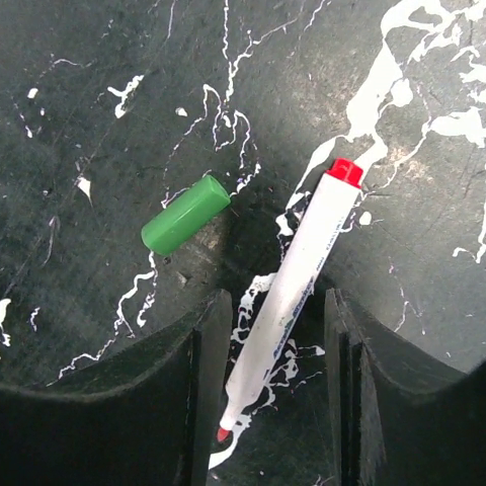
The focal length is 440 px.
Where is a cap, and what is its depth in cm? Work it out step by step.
Pixel: (176, 223)
Edges: (148, 247), (220, 186)
Apparent span = √((220 - 148)² + (247 - 186)²) = 94 px
Real span ≈ 3.2 cm
Depth = focal length · real span / apparent span = 440 · 3.2 / 94 = 15.0 cm
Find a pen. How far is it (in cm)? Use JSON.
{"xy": [334, 196], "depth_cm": 14.3}
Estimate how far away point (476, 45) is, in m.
0.142
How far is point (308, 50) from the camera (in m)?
0.143
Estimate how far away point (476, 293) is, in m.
0.158
